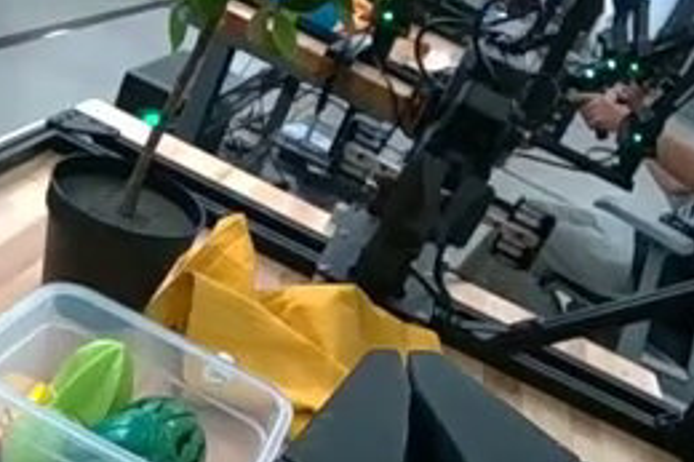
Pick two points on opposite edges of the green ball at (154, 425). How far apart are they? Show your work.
Physical span: about 5.7 cm
Edges: (122, 409), (208, 452)
Span in the image = sqrt((208 - 122)^2 + (452 - 409)^2) = 96 px
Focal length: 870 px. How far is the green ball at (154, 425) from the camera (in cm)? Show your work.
Depth = focal length * physical span / span in the image = 870 * 5.7 / 96 = 51.7 cm
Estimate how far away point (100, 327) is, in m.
0.541
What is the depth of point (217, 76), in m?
2.068
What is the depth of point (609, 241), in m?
2.142
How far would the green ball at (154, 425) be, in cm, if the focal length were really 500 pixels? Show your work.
Depth = focal length * physical span / span in the image = 500 * 5.7 / 96 = 29.7 cm
